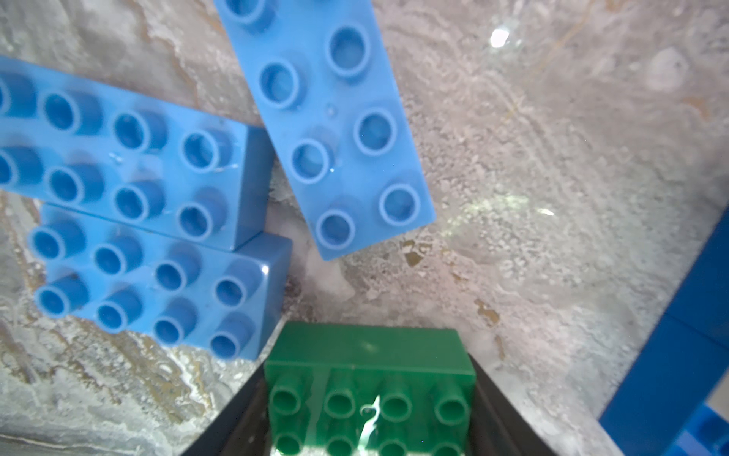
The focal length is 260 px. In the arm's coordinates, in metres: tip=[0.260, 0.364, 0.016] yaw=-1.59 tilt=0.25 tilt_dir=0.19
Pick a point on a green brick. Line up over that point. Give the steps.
Green brick: pixel (312, 412)
Going straight down, the gripper lands at: (366, 369)
Error right in the image: about -0.015 m
Error up in the image: about 0.001 m
Image right, in the arm's axes = (cos(yaw), sin(yaw)) = (cos(-1.59), sin(-1.59)) = (-0.019, -1.000)
Image up, in the arm's axes = (-sin(yaw), cos(yaw)) = (1.000, -0.019)
Move = error right * image right + error up * image up = -0.015 * (-0.019, -1.000) + 0.001 * (1.000, -0.019) = (0.001, 0.015) m
New position = tip + move = (0.260, 0.364) + (0.001, 0.015) = (0.261, 0.379) m
Length of the move = sqrt(0.001^2 + 0.015^2) = 0.015 m
Lined up to begin with (within 0.02 m)? 0.015 < 0.02, so yes
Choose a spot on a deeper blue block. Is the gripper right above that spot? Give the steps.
Deeper blue block: pixel (310, 48)
Going straight down, the gripper lands at: (366, 369)
Error right in the image: about -0.012 m
Error up in the image: about 0.093 m
Image right, in the arm's axes = (cos(yaw), sin(yaw)) = (cos(-1.59), sin(-1.59)) = (-0.019, -1.000)
Image up, in the arm's axes = (-sin(yaw), cos(yaw)) = (1.000, -0.019)
Move = error right * image right + error up * image up = -0.012 * (-0.019, -1.000) + 0.093 * (1.000, -0.019) = (0.093, 0.010) m
New position = tip + move = (0.260, 0.364) + (0.093, 0.010) = (0.353, 0.374) m
Length of the move = sqrt(0.093^2 + 0.010^2) = 0.094 m
Lined up (within 0.02 m)? 0.094 >= 0.02, so no
